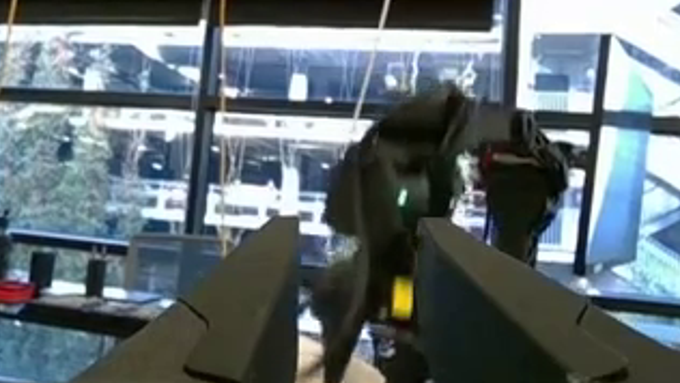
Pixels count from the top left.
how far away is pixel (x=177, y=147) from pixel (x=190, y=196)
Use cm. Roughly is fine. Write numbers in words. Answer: Twenty-eight centimetres
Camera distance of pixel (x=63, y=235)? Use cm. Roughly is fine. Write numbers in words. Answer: Three hundred eighty-three centimetres
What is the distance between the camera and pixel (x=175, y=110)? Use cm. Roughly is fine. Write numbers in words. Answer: Three hundred seventy-four centimetres
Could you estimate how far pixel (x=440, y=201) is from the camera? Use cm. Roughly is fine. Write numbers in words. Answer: Fifty-three centimetres
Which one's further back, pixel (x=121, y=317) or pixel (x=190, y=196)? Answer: Pixel (x=190, y=196)
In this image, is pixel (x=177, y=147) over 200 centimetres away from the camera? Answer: Yes
